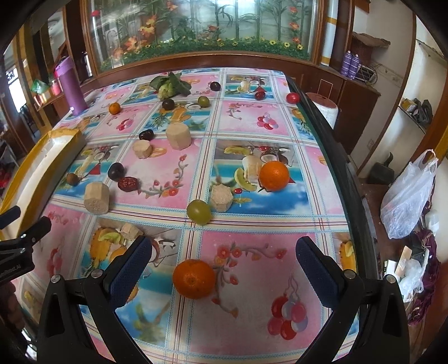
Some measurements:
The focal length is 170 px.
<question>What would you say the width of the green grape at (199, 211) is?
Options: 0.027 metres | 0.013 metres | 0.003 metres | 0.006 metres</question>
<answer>0.027 metres</answer>
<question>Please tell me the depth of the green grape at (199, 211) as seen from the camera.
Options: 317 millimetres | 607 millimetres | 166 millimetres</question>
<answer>166 millimetres</answer>
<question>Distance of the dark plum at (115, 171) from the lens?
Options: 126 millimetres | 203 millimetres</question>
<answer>203 millimetres</answer>
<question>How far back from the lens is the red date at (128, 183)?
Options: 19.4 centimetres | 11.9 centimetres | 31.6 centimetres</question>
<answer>19.4 centimetres</answer>
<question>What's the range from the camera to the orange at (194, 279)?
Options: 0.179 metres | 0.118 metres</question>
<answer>0.118 metres</answer>
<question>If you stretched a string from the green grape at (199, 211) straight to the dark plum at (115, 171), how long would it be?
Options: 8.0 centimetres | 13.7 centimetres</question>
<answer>13.7 centimetres</answer>
